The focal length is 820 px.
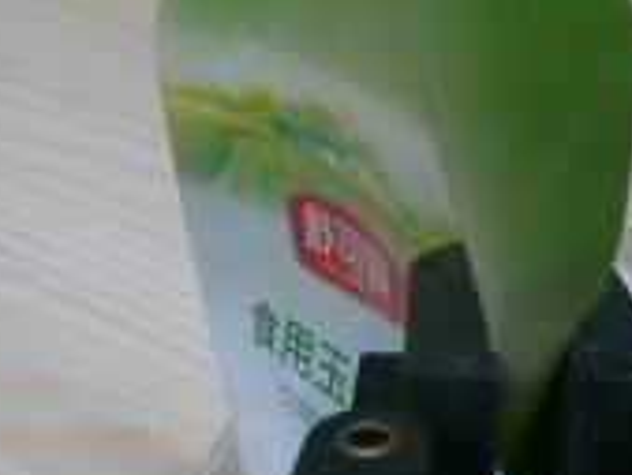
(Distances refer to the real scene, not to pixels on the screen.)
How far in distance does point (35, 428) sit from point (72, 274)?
5.9 cm

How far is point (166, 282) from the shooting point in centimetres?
31.0

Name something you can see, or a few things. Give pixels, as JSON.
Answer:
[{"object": "green pouch", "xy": [390, 188]}]

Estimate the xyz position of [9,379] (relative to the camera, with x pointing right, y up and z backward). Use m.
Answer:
(-0.103, -0.049, -0.294)

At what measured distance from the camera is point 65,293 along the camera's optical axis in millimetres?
311

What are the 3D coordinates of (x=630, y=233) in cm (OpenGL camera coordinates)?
(12.1, 0.1, -29.9)

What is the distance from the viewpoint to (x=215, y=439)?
0.275m

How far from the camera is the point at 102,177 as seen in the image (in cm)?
33.9

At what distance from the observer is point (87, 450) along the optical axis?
0.911 ft

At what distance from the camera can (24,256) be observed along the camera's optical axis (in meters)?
0.321

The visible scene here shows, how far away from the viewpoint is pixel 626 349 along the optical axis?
76 mm

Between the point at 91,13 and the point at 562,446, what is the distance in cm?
35.8

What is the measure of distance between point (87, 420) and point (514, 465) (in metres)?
0.224

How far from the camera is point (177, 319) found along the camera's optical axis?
301 mm
